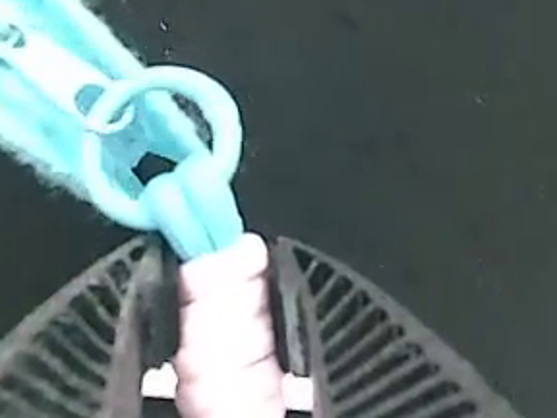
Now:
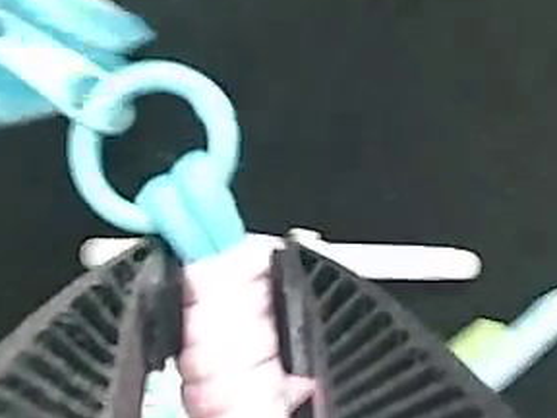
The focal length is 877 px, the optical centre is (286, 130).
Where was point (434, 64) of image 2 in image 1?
[419, 207]
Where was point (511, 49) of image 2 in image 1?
[490, 199]
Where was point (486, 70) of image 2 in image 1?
[466, 217]
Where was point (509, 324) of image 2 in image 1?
out of view
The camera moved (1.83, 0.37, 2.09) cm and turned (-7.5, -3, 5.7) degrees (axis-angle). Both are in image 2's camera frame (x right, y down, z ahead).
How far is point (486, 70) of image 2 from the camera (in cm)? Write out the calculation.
Same point in image 1: (466, 217)
Lens distortion: small
With the camera's turn undone = (466, 217) rotated by (7.5, 3, -5.7) degrees = (516, 82)
Disparity in x = 516 - 486 = 30 px
Pixels from centre = 516 - 286 = 230 px
Depth = (focal length · move right - pixels from centre · move ahead) / disparity = (877 · 1.83 - 230 · 2.09) / 30 = (1604.91 - 480.7) / 30 = 1124.21 / 30 = 37.5 cm
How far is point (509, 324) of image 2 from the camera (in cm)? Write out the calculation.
Same point in image 1: out of view, so can't triangulate
Estimated depth ≈ 34.3 cm
